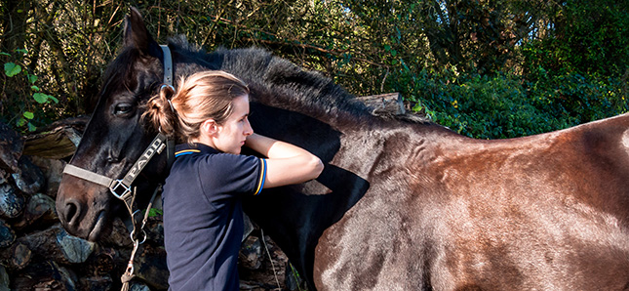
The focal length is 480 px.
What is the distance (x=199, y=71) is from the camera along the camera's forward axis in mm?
2369

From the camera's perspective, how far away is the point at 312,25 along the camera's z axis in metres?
6.39

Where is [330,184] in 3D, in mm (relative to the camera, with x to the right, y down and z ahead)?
(77, 190, 2385)

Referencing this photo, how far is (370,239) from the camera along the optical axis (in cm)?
220

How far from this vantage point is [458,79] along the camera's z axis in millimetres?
8289

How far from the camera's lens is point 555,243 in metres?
2.01

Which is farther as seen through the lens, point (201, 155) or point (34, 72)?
point (34, 72)

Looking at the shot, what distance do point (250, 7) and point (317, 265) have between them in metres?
4.12

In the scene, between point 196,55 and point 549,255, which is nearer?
point 549,255

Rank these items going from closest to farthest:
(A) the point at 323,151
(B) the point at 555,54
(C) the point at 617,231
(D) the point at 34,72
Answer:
(C) the point at 617,231, (A) the point at 323,151, (D) the point at 34,72, (B) the point at 555,54

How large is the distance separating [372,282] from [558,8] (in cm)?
1166

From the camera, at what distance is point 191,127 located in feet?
6.95

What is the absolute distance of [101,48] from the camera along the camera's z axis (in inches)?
193

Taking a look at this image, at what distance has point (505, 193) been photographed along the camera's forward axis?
212 cm

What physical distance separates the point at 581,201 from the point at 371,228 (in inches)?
35.3

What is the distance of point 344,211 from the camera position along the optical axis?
2.30m

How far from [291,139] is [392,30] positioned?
4.55 meters

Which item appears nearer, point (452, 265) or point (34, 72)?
point (452, 265)

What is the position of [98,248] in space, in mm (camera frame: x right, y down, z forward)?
(-1765, 842, 3957)

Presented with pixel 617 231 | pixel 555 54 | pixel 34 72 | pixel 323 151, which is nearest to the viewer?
pixel 617 231

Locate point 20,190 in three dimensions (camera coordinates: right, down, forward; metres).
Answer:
(-2.23, 0.34, 3.67)

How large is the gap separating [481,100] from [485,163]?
5.46 meters

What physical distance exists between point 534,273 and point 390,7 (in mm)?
5290
